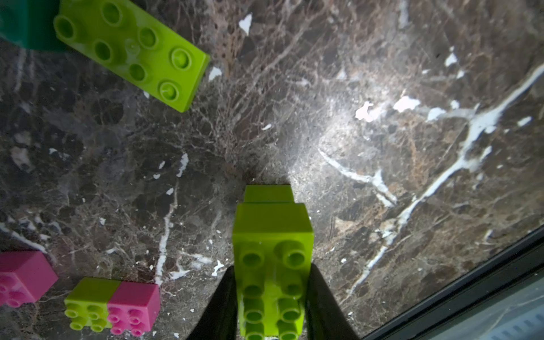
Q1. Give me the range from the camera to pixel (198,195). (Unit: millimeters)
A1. About 136 mm

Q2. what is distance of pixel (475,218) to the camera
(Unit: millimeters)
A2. About 148 mm

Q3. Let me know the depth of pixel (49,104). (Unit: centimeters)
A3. About 11.1 cm

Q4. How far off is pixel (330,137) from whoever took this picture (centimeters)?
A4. About 12.1 cm

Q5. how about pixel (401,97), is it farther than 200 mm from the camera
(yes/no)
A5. No

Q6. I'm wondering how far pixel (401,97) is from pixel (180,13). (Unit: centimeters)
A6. About 12.7 cm

